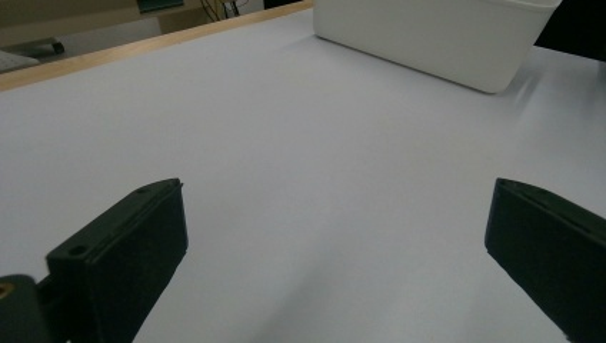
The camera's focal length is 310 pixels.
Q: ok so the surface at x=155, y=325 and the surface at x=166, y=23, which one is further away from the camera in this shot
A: The surface at x=166, y=23
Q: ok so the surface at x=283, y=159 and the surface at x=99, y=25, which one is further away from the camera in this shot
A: The surface at x=99, y=25
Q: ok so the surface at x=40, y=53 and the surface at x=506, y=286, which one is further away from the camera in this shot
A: The surface at x=40, y=53
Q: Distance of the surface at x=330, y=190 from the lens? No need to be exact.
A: ~22 cm
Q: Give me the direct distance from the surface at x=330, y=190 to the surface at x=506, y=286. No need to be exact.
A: ~12 cm
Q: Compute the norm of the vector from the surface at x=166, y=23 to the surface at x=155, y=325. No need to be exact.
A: ~204 cm
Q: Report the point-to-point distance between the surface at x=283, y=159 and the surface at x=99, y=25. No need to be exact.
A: ~138 cm
